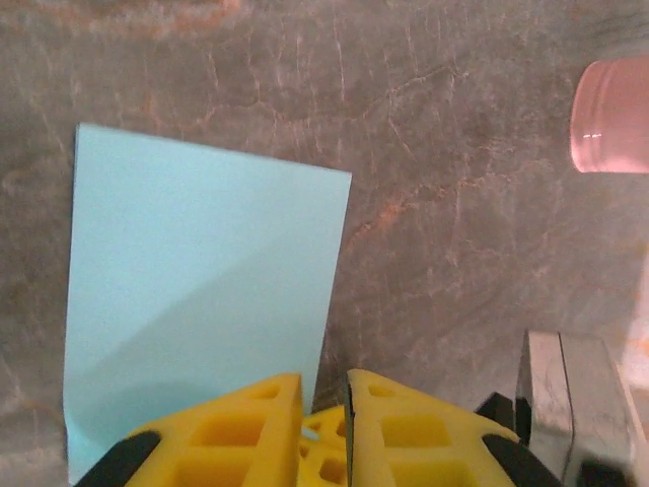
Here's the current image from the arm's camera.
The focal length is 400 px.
In the wrist camera view, aligning the jaws with the pink round cup takes a move of 21.5 cm right and 2.4 cm up.
Lining the jaws up with the paper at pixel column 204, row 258 requires a translation of 4.2 cm left and 0.8 cm up.
The photo places the pink round cup at a depth of 29.9 cm.
